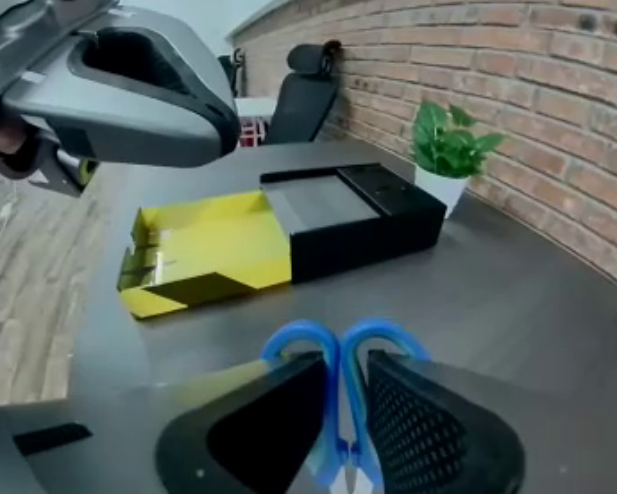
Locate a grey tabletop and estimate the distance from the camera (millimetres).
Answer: (576, 298), 279mm
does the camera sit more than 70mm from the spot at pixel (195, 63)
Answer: yes
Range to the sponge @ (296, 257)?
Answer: This image doesn't seem to have a sponge in it.
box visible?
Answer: yes
